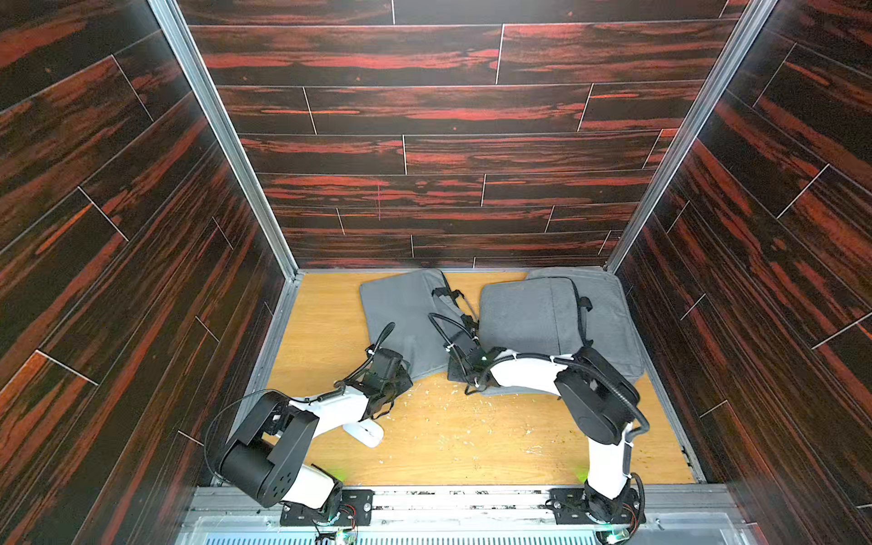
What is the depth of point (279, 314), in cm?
115.9
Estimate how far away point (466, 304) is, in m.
1.122
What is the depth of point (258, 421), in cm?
46.5
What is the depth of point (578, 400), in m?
0.496
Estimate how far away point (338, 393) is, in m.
0.609
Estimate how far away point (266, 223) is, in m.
1.065
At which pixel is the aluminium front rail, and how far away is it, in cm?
(407, 516), 74.1 cm
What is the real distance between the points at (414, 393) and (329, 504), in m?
0.344
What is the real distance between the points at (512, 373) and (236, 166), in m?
0.904
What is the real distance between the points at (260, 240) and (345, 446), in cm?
70.8
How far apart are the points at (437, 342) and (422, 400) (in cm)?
17.9
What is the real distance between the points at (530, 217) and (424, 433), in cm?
72.1
